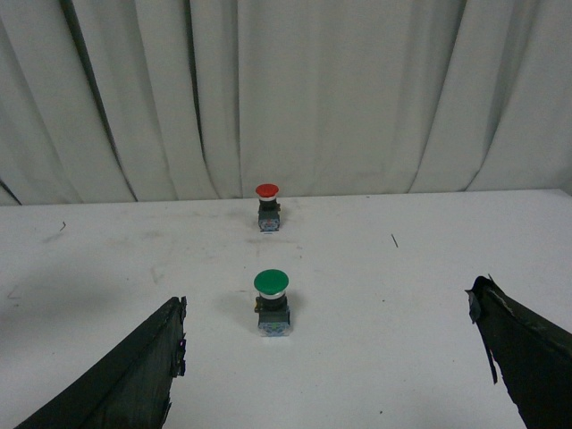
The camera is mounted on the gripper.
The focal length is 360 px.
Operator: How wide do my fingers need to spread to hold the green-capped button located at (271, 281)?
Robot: Roughly 37 millimeters.
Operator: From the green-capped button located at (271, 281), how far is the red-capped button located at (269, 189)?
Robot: Just about 227 millimeters.
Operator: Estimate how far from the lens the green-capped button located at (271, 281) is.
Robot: Maybe 386 millimeters.
